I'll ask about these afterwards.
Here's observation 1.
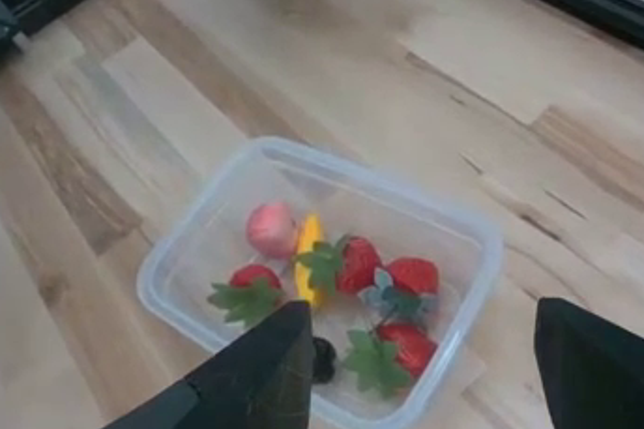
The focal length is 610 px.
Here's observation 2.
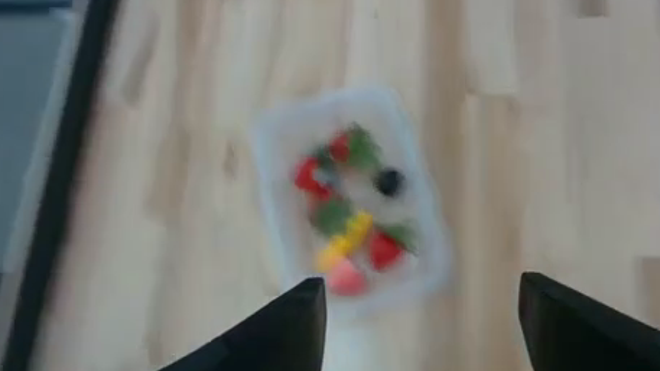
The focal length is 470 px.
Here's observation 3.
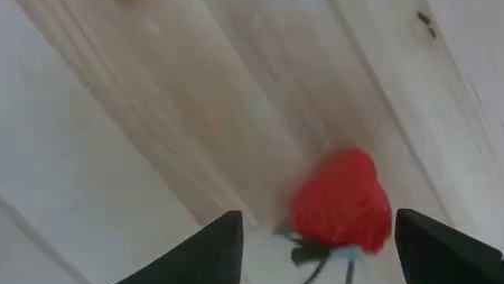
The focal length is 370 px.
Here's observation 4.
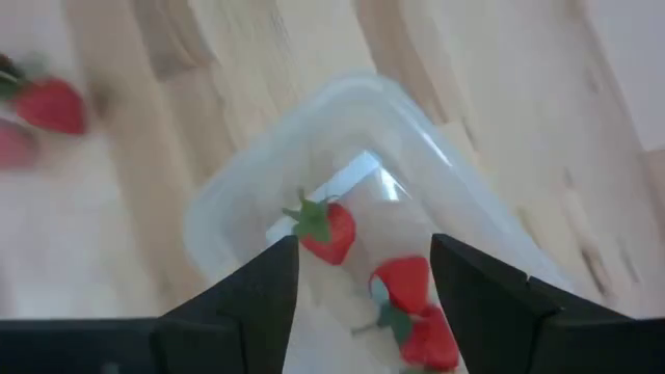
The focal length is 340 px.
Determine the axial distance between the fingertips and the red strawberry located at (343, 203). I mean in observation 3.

1.5 cm

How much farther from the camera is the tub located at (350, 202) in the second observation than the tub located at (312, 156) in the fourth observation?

17.7 cm

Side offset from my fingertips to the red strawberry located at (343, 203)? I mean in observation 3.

right 0.9 cm

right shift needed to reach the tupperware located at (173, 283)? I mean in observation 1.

nope

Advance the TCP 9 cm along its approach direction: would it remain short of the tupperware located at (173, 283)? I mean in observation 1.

yep

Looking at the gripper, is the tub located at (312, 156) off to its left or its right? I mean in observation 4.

left

